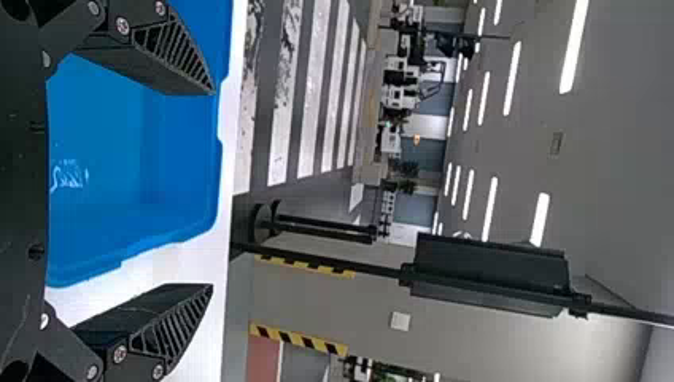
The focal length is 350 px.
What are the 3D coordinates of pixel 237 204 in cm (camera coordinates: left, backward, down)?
(66.7, -230.3, 10.0)

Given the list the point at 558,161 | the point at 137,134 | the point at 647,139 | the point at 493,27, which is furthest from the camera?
the point at 493,27

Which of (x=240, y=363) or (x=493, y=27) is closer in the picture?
(x=240, y=363)

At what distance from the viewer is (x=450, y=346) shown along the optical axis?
242.0cm

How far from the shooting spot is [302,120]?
3.375 meters

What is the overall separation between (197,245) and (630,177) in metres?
3.198

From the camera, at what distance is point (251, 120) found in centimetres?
233.4

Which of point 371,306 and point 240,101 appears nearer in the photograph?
point 240,101

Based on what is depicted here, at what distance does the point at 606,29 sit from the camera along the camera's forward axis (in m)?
3.235

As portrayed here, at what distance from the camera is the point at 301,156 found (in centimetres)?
349.7

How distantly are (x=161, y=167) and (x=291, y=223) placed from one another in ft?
9.471

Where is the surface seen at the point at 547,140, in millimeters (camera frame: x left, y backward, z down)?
(-2604, -4234, -605)

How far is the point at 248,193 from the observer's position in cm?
244.3

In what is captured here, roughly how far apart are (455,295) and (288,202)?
1.940 metres

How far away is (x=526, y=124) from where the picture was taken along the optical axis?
16.534 ft

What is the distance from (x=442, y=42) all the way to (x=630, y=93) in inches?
168.70

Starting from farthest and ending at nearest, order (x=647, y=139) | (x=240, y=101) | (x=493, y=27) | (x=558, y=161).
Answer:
(x=493, y=27)
(x=558, y=161)
(x=647, y=139)
(x=240, y=101)

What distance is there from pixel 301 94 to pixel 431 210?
10.143 meters

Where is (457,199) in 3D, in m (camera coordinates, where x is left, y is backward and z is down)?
(-3.249, -9.341, 0.274)

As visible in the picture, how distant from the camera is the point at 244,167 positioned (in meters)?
2.332

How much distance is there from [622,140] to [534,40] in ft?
10.547

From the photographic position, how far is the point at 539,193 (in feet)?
13.920

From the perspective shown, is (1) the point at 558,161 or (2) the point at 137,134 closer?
(2) the point at 137,134
